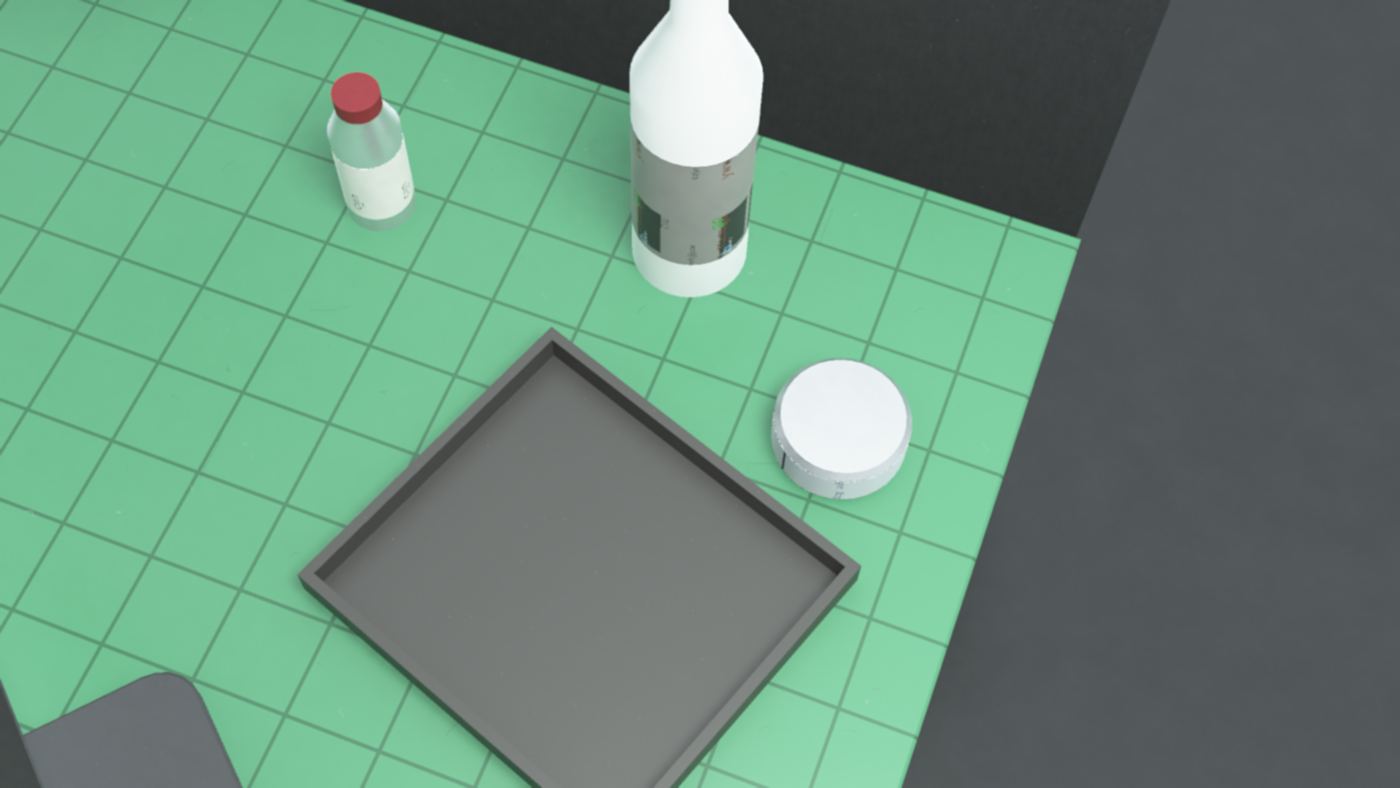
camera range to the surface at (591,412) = 113.1 centimeters.
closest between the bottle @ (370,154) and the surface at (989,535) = The bottle @ (370,154).
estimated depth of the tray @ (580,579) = 107.9 centimeters.
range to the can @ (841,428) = 109.5 centimeters.
